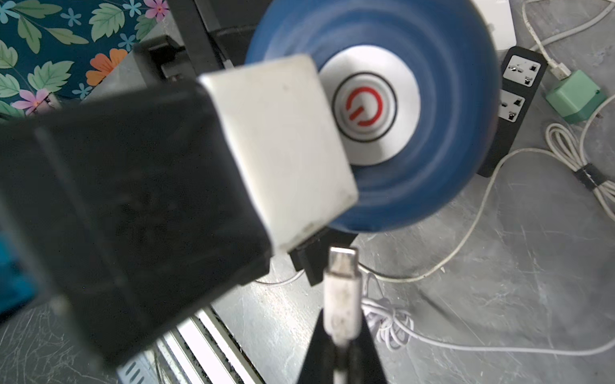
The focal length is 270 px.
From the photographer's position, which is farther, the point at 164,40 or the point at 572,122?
the point at 572,122

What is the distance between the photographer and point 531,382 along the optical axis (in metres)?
0.27

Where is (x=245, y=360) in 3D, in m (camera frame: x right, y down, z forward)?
(-0.074, 0.194, 0.362)

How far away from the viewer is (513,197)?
0.30 metres

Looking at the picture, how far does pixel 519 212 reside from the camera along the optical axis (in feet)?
0.98

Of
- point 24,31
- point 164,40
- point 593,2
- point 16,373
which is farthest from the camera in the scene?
point 24,31

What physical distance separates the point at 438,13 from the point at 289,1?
3.8 centimetres

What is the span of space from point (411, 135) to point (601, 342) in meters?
0.36

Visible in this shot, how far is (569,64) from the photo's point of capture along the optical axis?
12.19 inches

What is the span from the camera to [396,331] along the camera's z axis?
12.34 inches

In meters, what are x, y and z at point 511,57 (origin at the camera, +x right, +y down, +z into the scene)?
(0.258, -0.157, 0.304)

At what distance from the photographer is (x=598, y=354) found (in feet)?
0.83

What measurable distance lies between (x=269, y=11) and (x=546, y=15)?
1.544ft

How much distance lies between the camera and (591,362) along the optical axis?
255 millimetres

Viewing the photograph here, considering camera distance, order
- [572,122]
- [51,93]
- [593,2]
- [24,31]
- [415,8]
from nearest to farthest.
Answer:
1. [415,8]
2. [572,122]
3. [593,2]
4. [24,31]
5. [51,93]

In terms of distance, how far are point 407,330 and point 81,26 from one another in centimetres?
72.8

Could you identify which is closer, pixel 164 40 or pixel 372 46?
pixel 372 46

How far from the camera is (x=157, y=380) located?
0.38m

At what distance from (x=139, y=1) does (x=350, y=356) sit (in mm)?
721

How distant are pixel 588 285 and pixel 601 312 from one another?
24 mm

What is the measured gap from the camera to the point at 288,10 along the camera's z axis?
0.224ft

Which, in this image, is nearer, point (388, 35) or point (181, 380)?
point (388, 35)

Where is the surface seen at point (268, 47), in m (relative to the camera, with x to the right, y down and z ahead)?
(-0.010, -0.037, 0.072)
